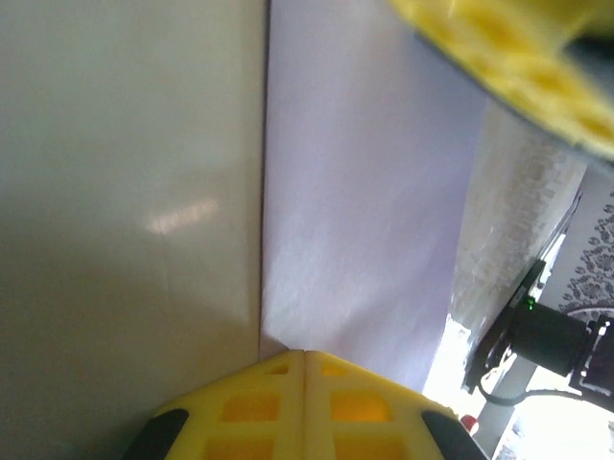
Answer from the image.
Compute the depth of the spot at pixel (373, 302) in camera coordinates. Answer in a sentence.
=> It's roughly 11.8 cm from the lens.
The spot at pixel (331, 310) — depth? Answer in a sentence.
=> I'd estimate 9.9 cm.
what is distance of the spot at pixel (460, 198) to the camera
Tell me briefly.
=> Approximately 14.5 cm.
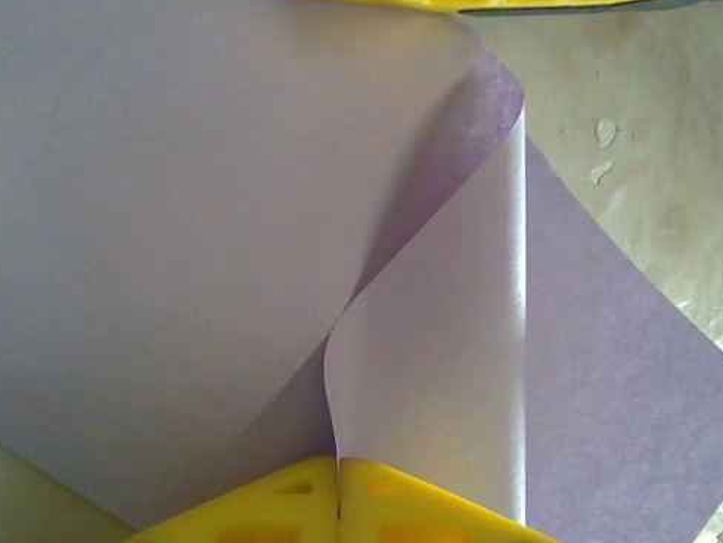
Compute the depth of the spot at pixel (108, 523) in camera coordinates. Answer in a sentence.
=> It's roughly 7.4 cm from the lens.
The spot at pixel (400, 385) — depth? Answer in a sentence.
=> I'd estimate 10.3 cm.
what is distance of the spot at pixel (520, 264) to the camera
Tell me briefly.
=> Approximately 12.1 cm.
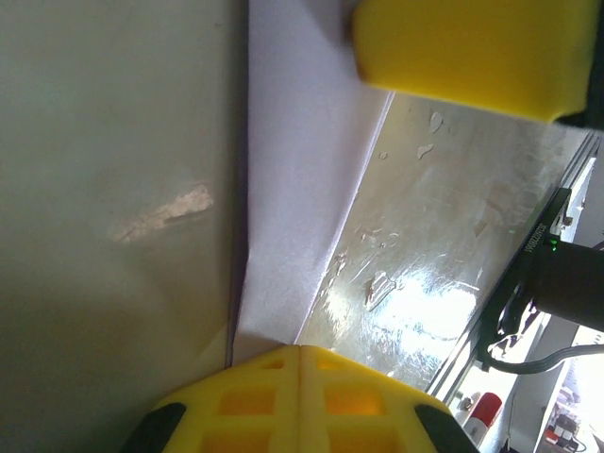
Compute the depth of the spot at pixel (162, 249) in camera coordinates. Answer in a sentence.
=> It's roughly 6.1 cm from the lens.
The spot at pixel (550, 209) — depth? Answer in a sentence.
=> I'd estimate 33.3 cm.
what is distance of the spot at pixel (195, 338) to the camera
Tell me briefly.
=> Approximately 7.1 cm.
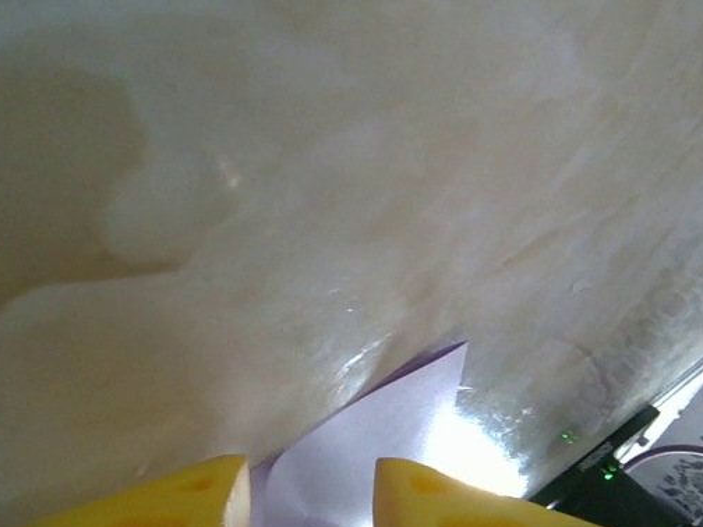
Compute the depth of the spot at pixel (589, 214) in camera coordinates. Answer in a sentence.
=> It's roughly 14.1 cm from the lens.
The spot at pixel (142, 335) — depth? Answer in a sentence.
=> I'd estimate 6.9 cm.
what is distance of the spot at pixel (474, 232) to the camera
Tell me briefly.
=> Approximately 10.9 cm.
